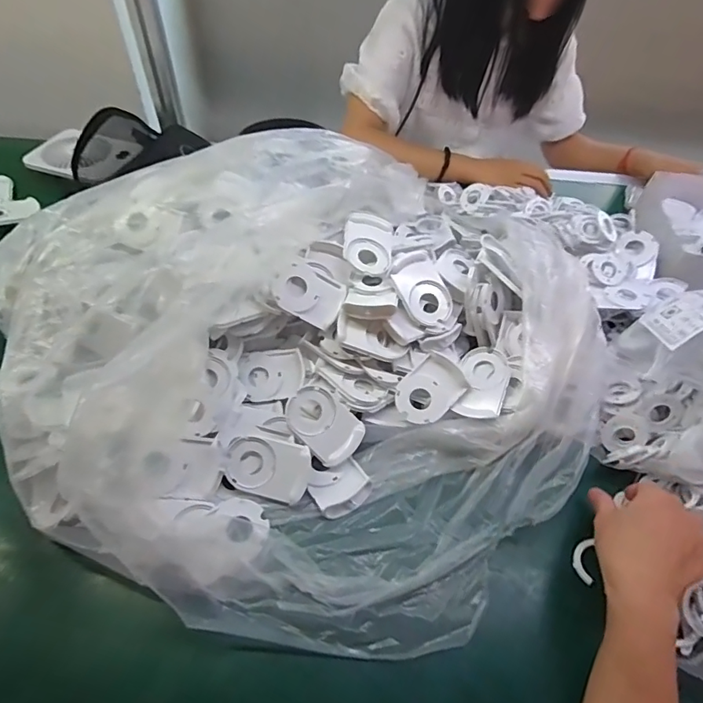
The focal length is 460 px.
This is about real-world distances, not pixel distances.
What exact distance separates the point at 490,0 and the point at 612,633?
0.925m

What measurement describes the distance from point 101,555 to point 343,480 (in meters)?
0.219

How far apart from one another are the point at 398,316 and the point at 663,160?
0.751 meters

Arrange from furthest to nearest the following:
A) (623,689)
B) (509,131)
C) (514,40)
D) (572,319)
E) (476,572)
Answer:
1. (509,131)
2. (514,40)
3. (572,319)
4. (476,572)
5. (623,689)

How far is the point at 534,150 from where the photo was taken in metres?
1.078

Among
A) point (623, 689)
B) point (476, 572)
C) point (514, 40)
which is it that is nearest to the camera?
point (623, 689)

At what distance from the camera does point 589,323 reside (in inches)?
20.05

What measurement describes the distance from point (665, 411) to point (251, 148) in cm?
59.9

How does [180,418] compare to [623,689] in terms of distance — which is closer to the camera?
[623,689]

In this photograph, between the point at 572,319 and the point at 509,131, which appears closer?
the point at 572,319

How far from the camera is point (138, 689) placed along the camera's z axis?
14.03 inches

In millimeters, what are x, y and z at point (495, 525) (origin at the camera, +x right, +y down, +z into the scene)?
(139, 169, 438)

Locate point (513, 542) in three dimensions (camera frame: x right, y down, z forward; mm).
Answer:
(165, 196, 462)

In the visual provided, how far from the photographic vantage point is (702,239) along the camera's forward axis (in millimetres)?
670

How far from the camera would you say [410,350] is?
524 millimetres

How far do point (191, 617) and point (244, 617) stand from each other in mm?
46

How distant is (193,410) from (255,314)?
128 mm

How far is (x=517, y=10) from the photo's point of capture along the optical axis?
0.784 meters

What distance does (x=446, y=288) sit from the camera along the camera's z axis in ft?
1.741

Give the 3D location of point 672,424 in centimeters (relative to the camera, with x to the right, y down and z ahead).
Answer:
(35.3, 8.1, 49.9)

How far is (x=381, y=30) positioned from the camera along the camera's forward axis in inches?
33.74

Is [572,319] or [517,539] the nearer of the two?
[517,539]

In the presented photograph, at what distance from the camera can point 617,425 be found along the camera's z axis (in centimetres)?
50.1
